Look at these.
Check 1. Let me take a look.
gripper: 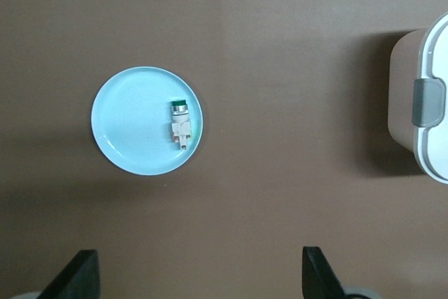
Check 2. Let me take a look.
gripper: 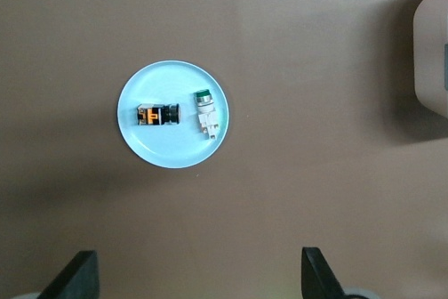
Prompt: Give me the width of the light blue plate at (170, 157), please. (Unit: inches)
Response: 7.4 inches

